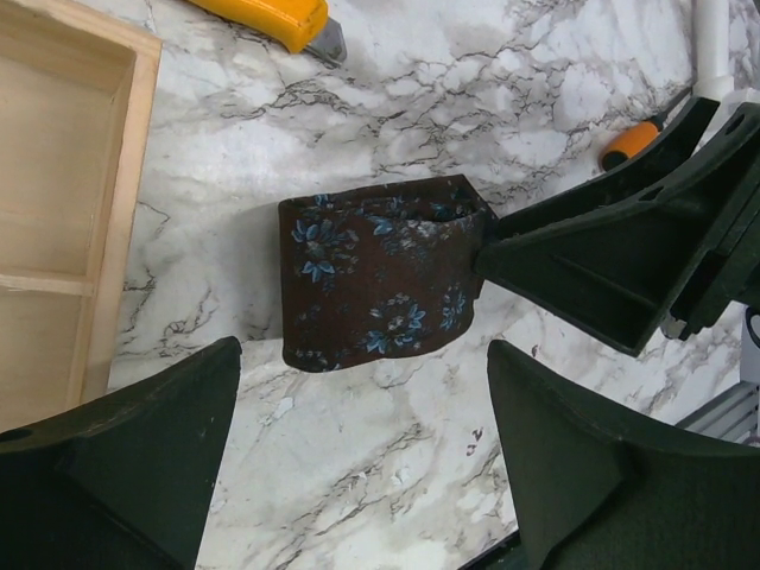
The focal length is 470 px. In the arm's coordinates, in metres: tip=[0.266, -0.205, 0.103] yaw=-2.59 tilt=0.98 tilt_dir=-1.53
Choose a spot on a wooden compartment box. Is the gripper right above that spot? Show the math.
Wooden compartment box: pixel (77, 68)
Spot straight below the gripper: (292, 330)
Offset right in the image ≈ -0.071 m
Offset up in the image ≈ 0.093 m
Image right, in the arm's axes = (cos(yaw), sin(yaw)) = (cos(-2.59), sin(-2.59)) = (-0.852, -0.524)
Image up, in the arm's axes = (-sin(yaw), cos(yaw)) = (0.524, -0.852)
Move = offset right * image right + offset up * image up = -0.071 * (-0.852, -0.524) + 0.093 * (0.524, -0.852) = (0.109, -0.042) m
Goal = tip + move = (0.266, -0.205) + (0.109, -0.042) = (0.375, -0.247) m
Distance to move = sqrt(0.109^2 + (-0.042)^2) = 0.117 m
Lined up (within 0.02 m)? 0.117 >= 0.02, so no
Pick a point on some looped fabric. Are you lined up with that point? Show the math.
Looped fabric: pixel (381, 284)
Spot straight below the gripper: (292, 330)
Offset right in the image ≈ 0.028 m
Offset up in the image ≈ 0.018 m
Image right, in the arm's axes = (cos(yaw), sin(yaw)) = (cos(-2.59), sin(-2.59)) = (-0.852, -0.524)
Image up, in the arm's axes = (-sin(yaw), cos(yaw)) = (0.524, -0.852)
Move = offset right * image right + offset up * image up = 0.028 * (-0.852, -0.524) + 0.018 * (0.524, -0.852) = (-0.014, -0.030) m
Goal = tip + move = (0.266, -0.205) + (-0.014, -0.030) = (0.252, -0.235) m
Distance to move = sqrt((-0.014)^2 + (-0.030)^2) = 0.033 m
Lined up (within 0.02 m)? 0.033 >= 0.02, so no
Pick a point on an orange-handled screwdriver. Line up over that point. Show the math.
Orange-handled screwdriver: pixel (632, 141)
Spot straight below the gripper: (292, 330)
Offset right in the image ≈ 0.307 m
Offset up in the image ≈ 0.126 m
Image right, in the arm's axes = (cos(yaw), sin(yaw)) = (cos(-2.59), sin(-2.59)) = (-0.852, -0.524)
Image up, in the arm's axes = (-sin(yaw), cos(yaw)) = (0.524, -0.852)
Move = offset right * image right + offset up * image up = 0.307 * (-0.852, -0.524) + 0.126 * (0.524, -0.852) = (-0.196, -0.268) m
Goal = tip + move = (0.266, -0.205) + (-0.196, -0.268) = (0.070, -0.473) m
Distance to move = sqrt((-0.196)^2 + (-0.268)^2) = 0.332 m
Lined up already (within 0.02 m)? 0.332 >= 0.02, so no
